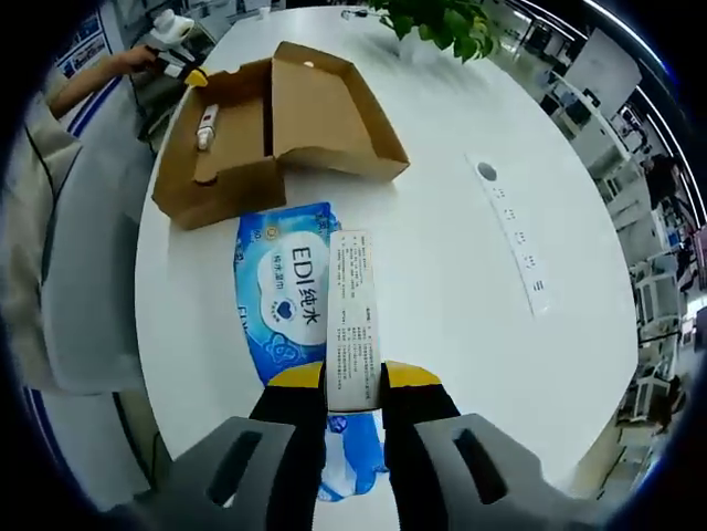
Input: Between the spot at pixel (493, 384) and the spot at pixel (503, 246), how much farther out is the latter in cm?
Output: ~6.3 centimeters.
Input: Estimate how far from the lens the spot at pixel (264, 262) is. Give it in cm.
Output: ~21.7 centimeters.
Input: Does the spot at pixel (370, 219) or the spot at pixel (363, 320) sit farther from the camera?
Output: The spot at pixel (370, 219).
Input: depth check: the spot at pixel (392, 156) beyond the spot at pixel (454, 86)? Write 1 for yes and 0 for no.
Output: 0
